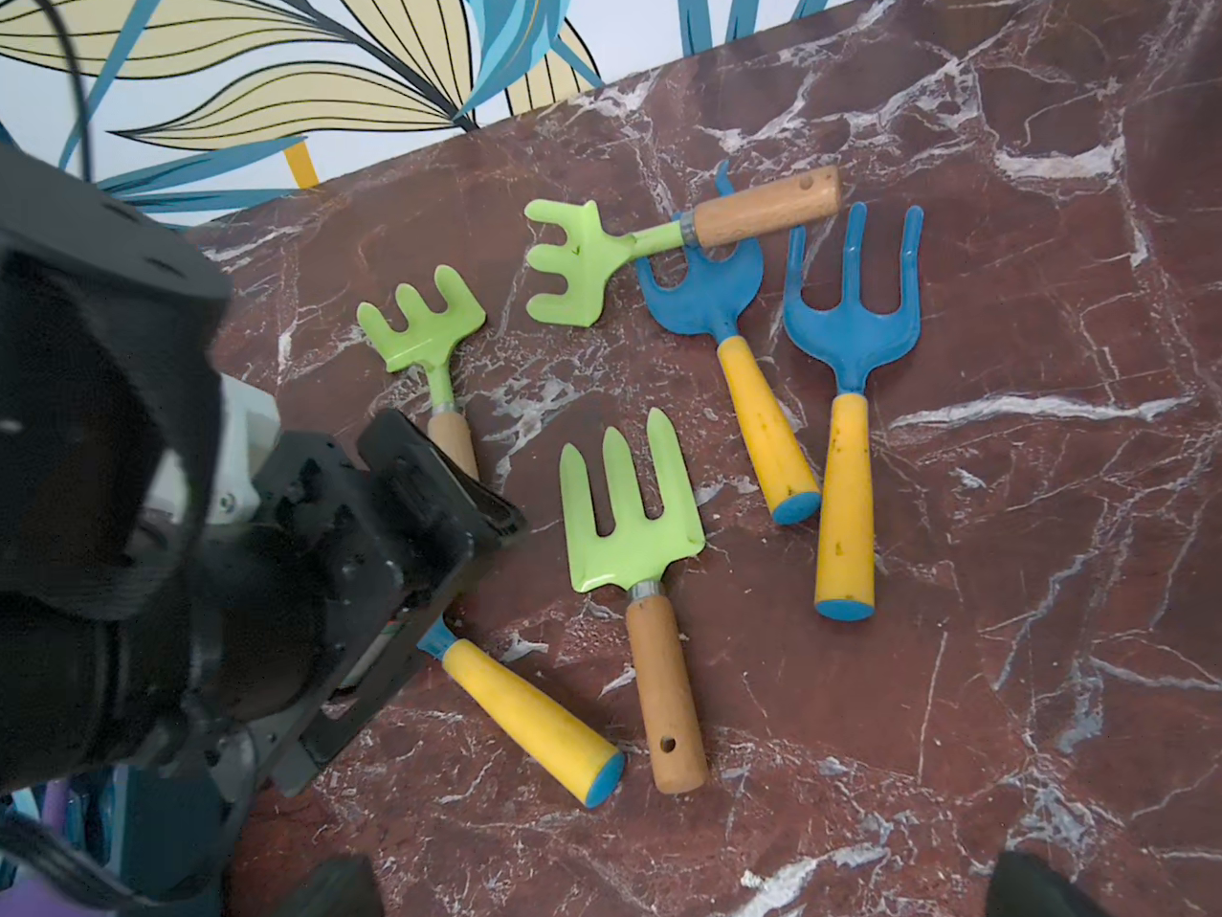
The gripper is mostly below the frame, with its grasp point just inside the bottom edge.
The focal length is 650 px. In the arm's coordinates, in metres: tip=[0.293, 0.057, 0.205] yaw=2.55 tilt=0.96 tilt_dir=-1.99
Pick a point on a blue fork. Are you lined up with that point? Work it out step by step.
Blue fork: at (850, 338)
Where the gripper would land if lowered straight down: (791, 879)
Gap right in the picture ≈ 0.050 m
Gap up in the picture ≈ 0.235 m
Picture right, in the arm's axes = (cos(yaw), sin(yaw)) = (cos(2.55), sin(2.55)) = (-0.830, 0.558)
Picture up, in the arm's axes = (-sin(yaw), cos(yaw)) = (-0.558, -0.830)
Move = gap right × picture right + gap up × picture up = 0.050 × (-0.830, 0.558) + 0.235 × (-0.558, -0.830) = (-0.173, -0.167) m
Goal = tip + move = (0.293, 0.057) + (-0.173, -0.167) = (0.120, -0.110) m
Distance to move = √((-0.173)² + (-0.167)²) = 0.240 m
Lined up (within 0.02 m)? 0.240 ≥ 0.02, so no
